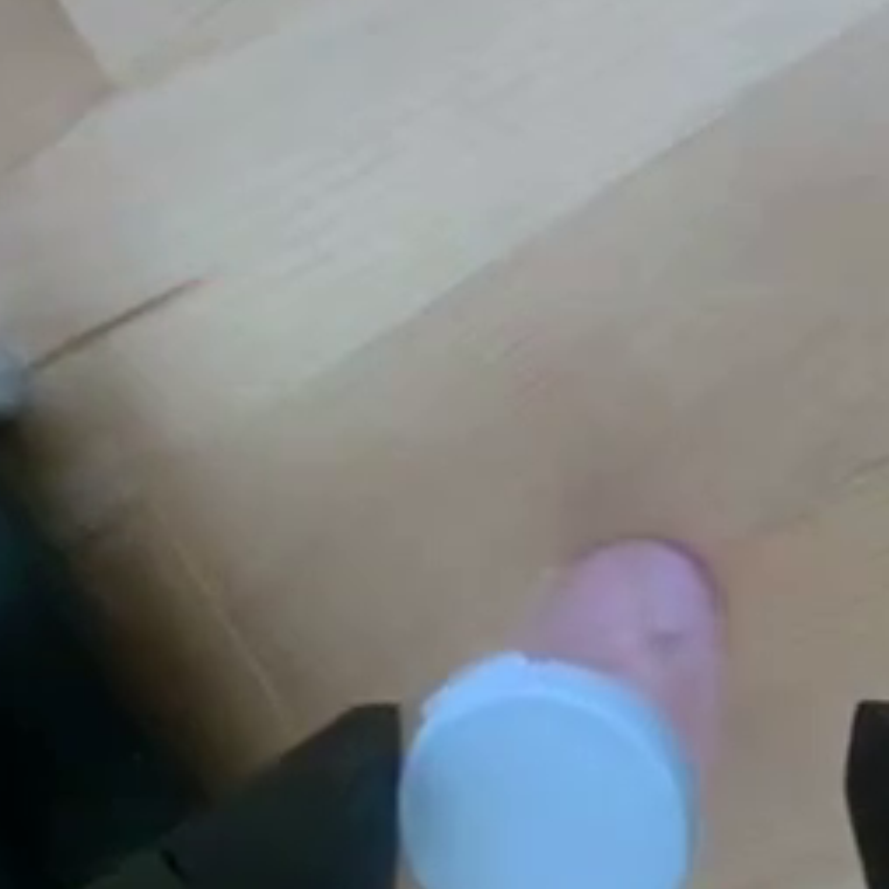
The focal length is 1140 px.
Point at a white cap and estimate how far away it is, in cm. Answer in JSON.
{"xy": [547, 775], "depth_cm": 9.0}
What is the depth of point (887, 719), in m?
0.100
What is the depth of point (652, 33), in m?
0.136
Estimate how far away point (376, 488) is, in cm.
16.2
